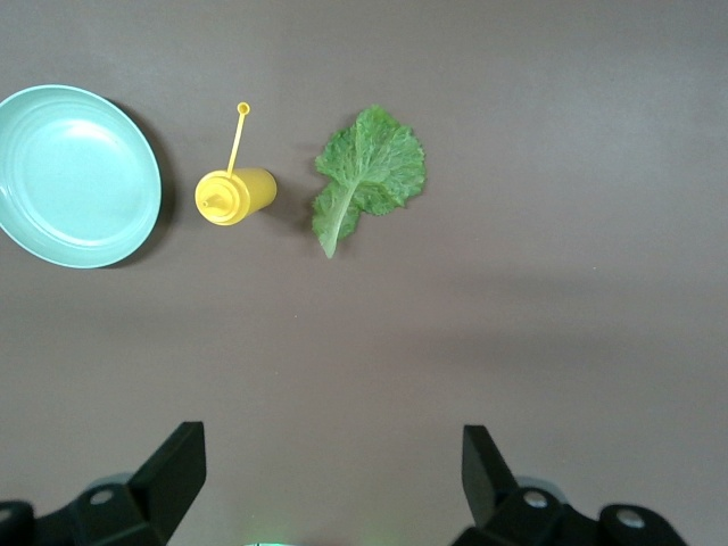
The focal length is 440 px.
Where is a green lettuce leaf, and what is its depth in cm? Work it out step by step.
Position in the image: (372, 159)
Endpoints: (313, 207), (414, 136)
Span in pixels = √((414 − 313)² + (207 − 136)²) = 123 px
Real span ≈ 14.1 cm
Depth = focal length × real span / span in pixels = 440 × 14.1 / 123 = 50.4 cm
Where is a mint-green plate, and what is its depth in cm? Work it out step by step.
Position in the image: (80, 171)
Endpoints: (80, 89), (80, 267)
Span in pixels = 267 − 89 = 178 px
Real span ≈ 19.7 cm
Depth = focal length × real span / span in pixels = 440 × 19.7 / 178 = 48.7 cm
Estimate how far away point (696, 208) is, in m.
0.536
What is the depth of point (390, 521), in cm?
64.2
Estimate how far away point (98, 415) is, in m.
0.587
